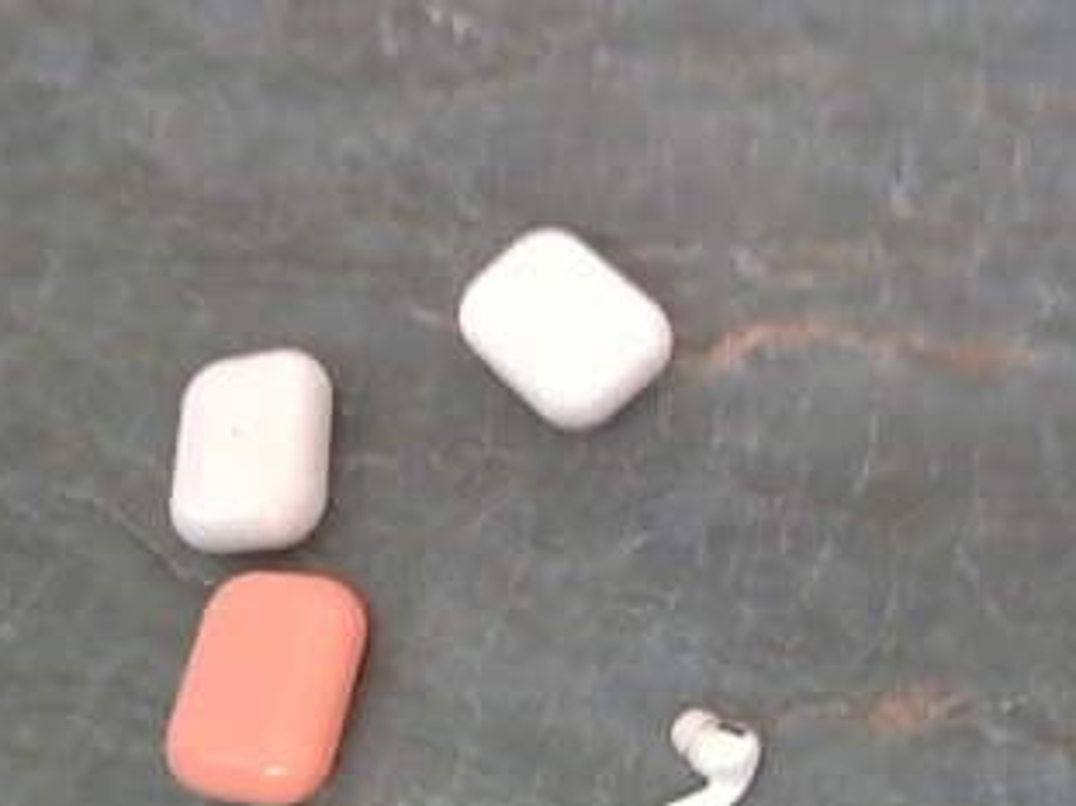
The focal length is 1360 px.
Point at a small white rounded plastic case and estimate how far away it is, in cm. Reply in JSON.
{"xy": [250, 492], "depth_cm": 36.8}
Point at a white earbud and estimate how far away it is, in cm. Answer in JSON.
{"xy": [717, 752], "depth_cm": 31.6}
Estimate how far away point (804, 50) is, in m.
0.43
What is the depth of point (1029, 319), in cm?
36.8
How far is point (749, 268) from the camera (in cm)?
39.4
